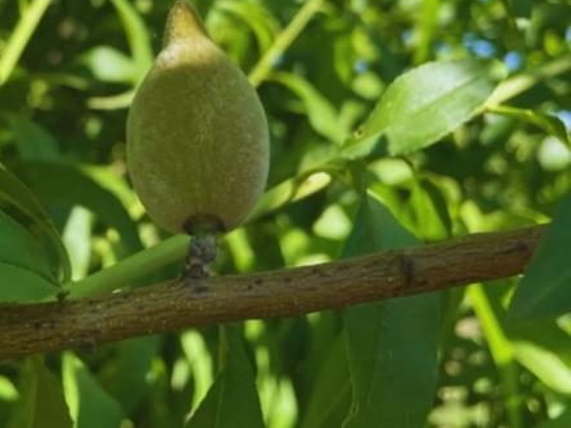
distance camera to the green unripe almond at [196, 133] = 33 centimeters
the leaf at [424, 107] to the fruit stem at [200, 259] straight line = 8 centimeters
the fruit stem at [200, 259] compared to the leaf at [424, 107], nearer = the fruit stem
